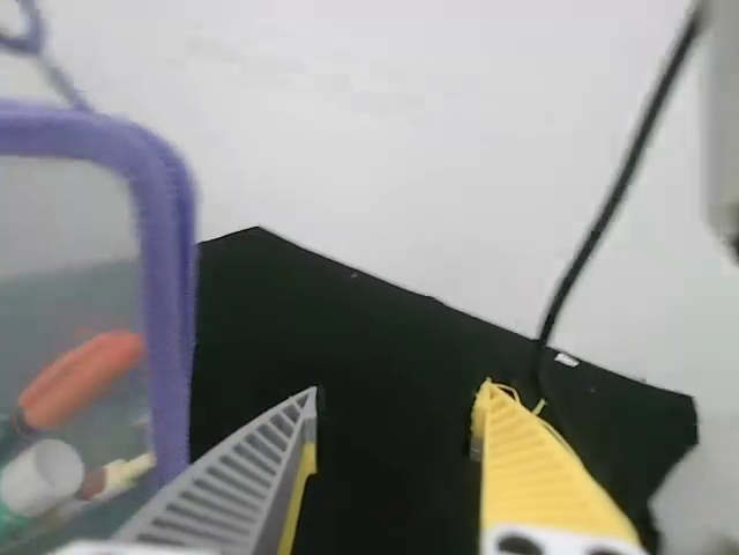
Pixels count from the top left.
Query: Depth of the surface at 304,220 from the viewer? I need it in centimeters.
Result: Depth: 79.1 cm.
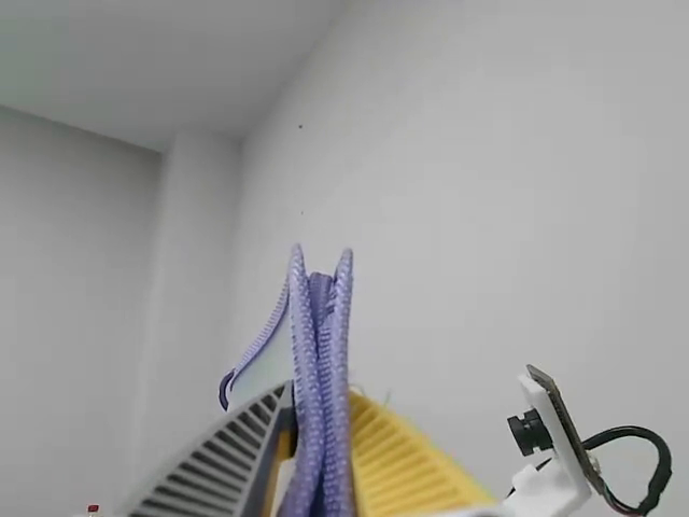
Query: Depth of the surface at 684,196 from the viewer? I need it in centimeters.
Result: Depth: 40.6 cm.
